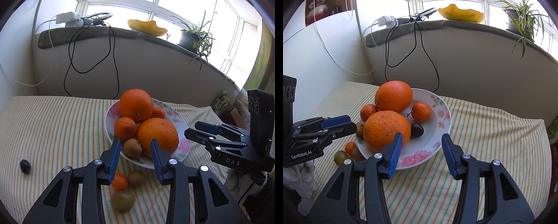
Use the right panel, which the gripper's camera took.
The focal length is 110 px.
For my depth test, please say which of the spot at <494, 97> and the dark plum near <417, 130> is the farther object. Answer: The farther one is the spot at <494, 97>.
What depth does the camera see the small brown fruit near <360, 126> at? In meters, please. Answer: It's about 0.156 m away.
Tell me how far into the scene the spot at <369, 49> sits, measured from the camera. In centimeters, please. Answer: The depth is 45.8 cm.
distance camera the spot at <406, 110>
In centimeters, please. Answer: I'd say 22.5 cm.
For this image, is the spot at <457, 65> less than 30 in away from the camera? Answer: Yes.
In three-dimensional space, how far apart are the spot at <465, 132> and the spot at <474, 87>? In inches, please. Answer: I'd say 11.0 in.
